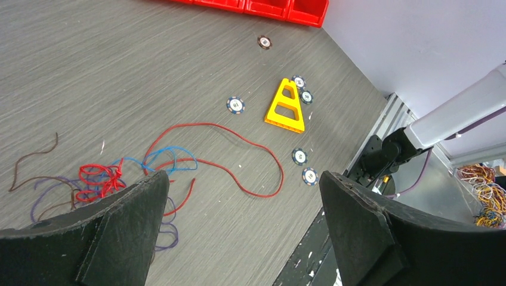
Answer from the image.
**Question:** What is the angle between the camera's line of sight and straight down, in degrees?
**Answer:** 32

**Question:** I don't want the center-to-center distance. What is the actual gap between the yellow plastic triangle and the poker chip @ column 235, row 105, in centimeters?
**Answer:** 4.9

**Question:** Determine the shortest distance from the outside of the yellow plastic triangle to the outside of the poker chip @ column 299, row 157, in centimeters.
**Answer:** 3.9

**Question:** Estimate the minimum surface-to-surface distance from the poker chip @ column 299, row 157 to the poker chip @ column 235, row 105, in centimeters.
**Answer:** 14.1

